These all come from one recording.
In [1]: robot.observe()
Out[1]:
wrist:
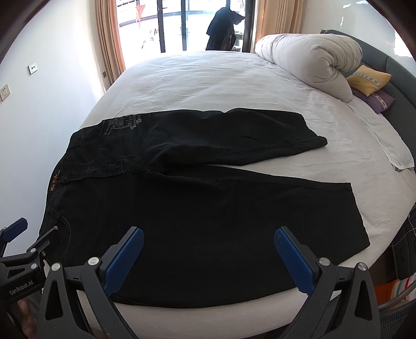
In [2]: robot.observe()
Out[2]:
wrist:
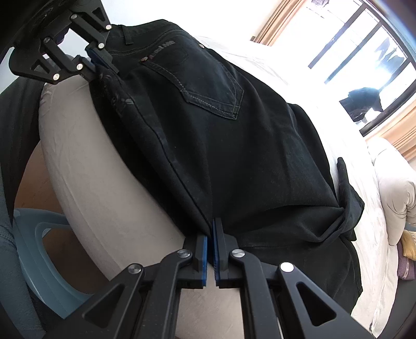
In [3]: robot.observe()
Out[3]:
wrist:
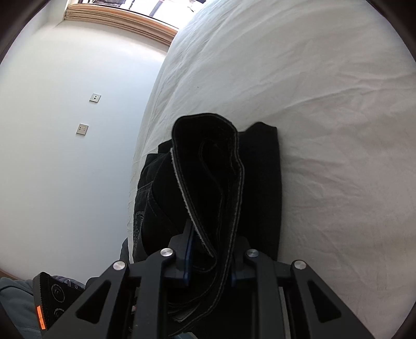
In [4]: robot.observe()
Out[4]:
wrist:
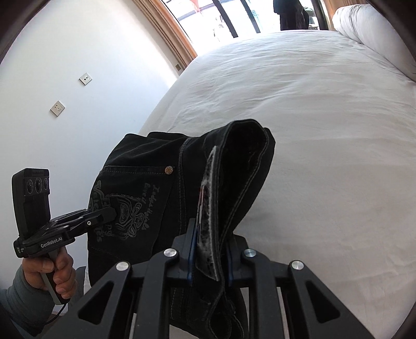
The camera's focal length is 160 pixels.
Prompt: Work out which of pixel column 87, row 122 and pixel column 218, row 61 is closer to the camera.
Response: pixel column 218, row 61

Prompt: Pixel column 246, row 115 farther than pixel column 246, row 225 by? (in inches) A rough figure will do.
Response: about 4 inches

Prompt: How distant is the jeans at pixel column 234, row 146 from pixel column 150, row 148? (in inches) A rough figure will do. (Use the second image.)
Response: about 3 inches

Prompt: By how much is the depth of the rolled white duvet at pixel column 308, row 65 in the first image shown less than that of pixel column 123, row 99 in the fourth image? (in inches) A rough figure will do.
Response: 19 inches

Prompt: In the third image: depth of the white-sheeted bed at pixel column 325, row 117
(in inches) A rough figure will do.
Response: about 3 inches

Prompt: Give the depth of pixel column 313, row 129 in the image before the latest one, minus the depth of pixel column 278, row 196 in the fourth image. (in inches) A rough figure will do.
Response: -4 inches

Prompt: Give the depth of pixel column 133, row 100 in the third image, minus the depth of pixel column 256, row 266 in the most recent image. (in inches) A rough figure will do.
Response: 48 inches

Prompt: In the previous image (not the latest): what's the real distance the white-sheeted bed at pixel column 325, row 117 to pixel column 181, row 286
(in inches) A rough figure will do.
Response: about 5 inches

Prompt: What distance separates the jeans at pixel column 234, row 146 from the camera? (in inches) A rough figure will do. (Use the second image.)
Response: about 6 inches

